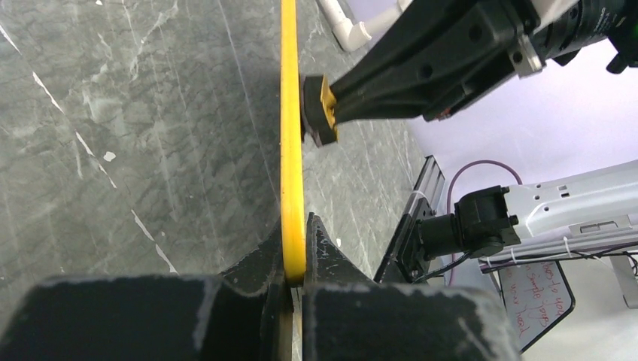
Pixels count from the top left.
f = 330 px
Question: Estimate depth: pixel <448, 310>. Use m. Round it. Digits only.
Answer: 0.03

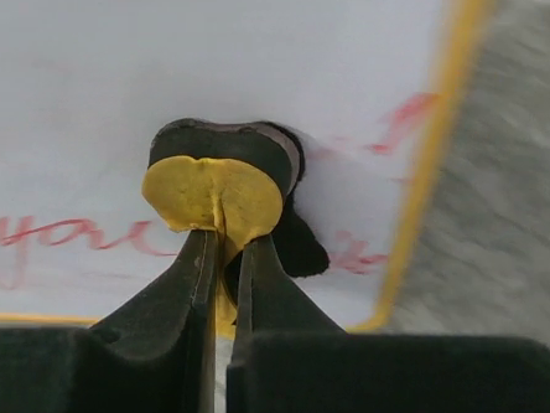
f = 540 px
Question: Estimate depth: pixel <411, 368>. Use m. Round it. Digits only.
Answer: 0.03

